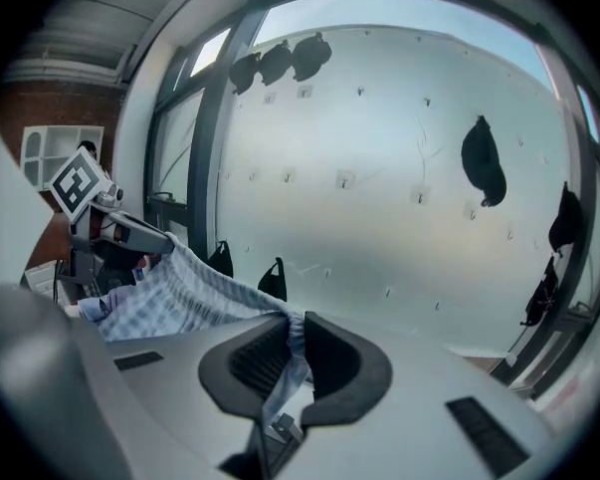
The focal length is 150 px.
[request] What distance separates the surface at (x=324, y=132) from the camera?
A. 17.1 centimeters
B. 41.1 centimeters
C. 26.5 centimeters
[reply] B
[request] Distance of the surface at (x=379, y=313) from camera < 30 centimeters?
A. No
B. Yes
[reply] A
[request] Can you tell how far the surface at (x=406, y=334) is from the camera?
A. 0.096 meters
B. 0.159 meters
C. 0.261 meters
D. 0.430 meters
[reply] D
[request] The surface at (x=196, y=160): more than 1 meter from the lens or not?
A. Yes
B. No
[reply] B
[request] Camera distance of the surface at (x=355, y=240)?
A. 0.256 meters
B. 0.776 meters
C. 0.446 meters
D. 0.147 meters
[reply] C
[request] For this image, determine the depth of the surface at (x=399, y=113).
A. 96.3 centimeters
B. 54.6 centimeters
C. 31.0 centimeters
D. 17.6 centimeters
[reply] C
